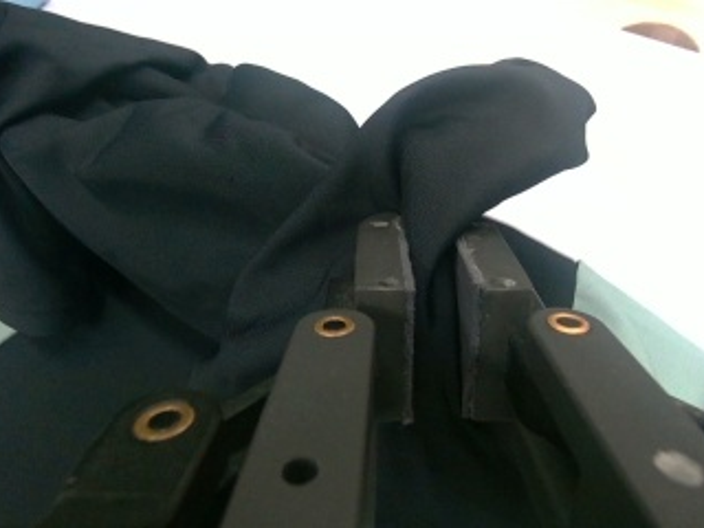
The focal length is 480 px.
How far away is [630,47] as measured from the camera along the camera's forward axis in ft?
0.769

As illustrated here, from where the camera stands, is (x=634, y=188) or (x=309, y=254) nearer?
(x=309, y=254)

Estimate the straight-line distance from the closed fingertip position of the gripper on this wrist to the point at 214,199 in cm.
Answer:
7.0

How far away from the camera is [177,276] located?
0.162 metres

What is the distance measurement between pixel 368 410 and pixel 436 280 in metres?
0.040

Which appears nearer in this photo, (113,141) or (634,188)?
(113,141)

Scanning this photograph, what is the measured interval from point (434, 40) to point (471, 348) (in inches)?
9.17

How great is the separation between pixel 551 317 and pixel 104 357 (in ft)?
0.572

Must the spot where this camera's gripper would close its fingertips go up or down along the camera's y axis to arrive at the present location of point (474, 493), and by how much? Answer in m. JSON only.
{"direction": "down", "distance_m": 0.039}

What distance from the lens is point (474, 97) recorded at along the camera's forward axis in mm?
94

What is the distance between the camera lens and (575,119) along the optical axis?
8.6cm

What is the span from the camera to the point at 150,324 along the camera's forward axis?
193mm

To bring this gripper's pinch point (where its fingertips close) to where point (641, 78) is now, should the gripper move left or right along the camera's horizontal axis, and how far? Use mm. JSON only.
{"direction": "right", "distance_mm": 125}

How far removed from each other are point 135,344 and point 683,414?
0.603ft

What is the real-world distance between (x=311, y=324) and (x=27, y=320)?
16.9 centimetres

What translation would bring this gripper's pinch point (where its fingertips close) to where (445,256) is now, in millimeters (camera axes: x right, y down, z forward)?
(1, -8, -18)

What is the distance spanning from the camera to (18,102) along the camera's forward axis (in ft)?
0.521

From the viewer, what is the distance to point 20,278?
18.8cm

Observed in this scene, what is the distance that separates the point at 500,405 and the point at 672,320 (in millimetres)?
131

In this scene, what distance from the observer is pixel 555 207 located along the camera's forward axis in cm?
20.2

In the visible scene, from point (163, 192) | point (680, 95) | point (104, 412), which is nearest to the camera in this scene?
point (163, 192)

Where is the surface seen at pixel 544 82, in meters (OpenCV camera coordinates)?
(0.036, -0.034, 0.087)

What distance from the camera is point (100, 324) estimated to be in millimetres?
200

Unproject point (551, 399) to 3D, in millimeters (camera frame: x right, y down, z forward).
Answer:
(27, 18, 63)

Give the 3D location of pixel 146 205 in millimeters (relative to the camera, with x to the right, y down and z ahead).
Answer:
(-65, -19, 157)

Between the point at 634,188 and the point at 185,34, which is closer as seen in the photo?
the point at 634,188

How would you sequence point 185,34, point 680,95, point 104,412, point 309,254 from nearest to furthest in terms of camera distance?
1. point 309,254
2. point 104,412
3. point 680,95
4. point 185,34
